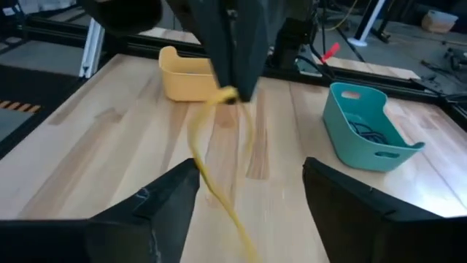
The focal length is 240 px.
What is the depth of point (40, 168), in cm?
26.8
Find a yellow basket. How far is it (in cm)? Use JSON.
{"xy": [190, 82], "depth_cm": 37.9}
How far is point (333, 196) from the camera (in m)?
0.081
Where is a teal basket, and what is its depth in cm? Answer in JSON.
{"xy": [354, 113], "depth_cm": 43.4}
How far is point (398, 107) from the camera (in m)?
0.501
